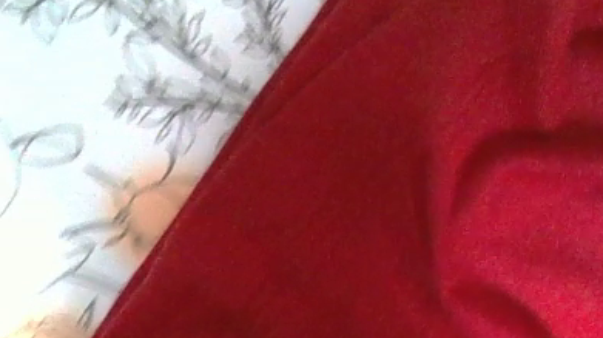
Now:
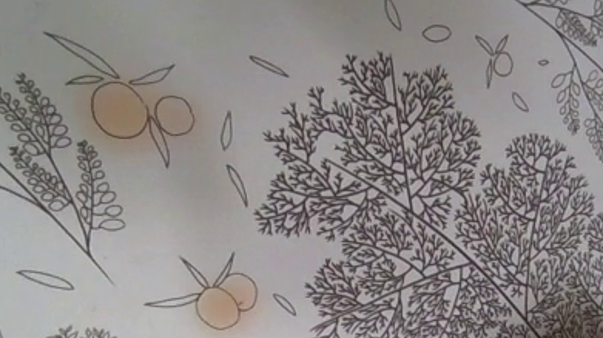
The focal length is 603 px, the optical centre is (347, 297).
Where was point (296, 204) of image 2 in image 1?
out of view
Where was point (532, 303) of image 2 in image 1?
out of view
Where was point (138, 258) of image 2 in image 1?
out of view
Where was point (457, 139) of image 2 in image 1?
out of view
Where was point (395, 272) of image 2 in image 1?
out of view
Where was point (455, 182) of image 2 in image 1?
out of view
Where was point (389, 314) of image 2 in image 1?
out of view
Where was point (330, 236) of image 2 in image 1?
out of view
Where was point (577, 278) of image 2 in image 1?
out of view
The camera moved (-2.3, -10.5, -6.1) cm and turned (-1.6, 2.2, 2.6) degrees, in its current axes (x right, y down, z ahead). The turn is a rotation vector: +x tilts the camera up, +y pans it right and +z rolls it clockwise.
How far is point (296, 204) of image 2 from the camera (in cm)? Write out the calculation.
Match in image 1: out of view, so can't triangulate
Depth: about 14.2 cm
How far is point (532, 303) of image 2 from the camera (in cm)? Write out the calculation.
Match in image 1: out of view, so can't triangulate
Depth: about 17.4 cm
